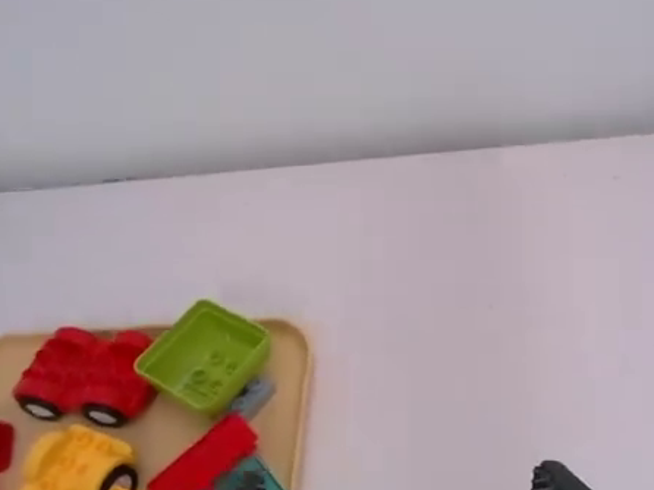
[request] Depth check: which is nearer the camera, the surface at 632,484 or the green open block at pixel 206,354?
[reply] The surface at 632,484
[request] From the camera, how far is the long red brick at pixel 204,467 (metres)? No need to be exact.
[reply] 0.32m
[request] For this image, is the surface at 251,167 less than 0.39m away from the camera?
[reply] No
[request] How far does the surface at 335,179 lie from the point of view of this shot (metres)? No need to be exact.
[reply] 0.54m
